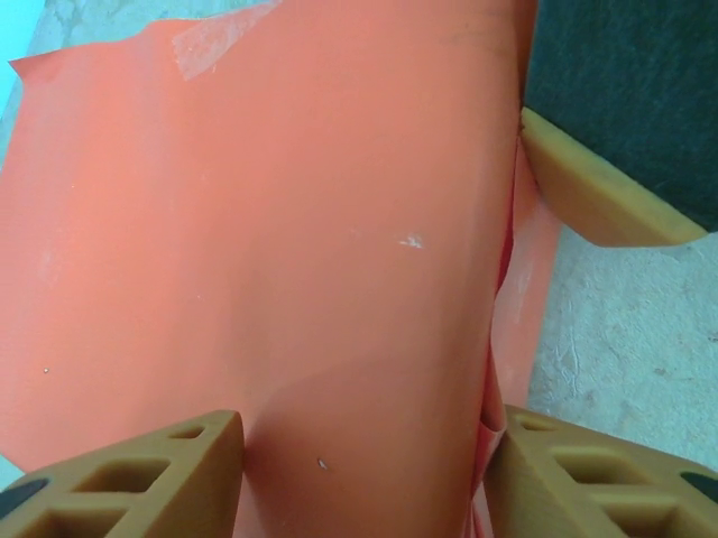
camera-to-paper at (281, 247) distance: 3.8 inches
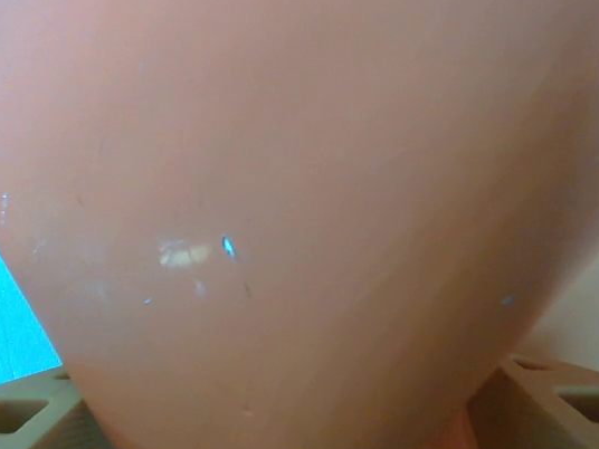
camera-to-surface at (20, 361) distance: 8.0 inches
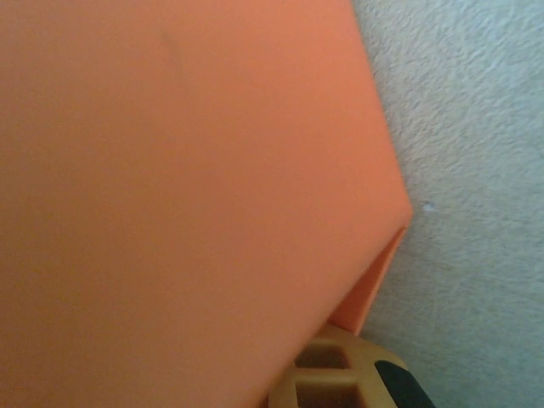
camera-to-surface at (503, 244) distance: 2.1 inches
